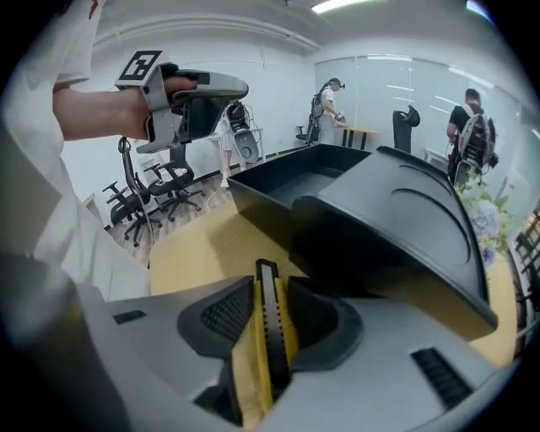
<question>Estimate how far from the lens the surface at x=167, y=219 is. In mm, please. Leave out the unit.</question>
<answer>1416</answer>
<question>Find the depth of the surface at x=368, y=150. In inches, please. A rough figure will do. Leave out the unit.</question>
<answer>85</answer>
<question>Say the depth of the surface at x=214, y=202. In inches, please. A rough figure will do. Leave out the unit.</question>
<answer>64</answer>
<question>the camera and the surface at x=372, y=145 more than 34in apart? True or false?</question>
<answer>True</answer>
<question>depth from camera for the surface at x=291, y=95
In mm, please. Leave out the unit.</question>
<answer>2248</answer>
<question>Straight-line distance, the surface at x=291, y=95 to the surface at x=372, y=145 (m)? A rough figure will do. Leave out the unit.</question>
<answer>2.08</answer>
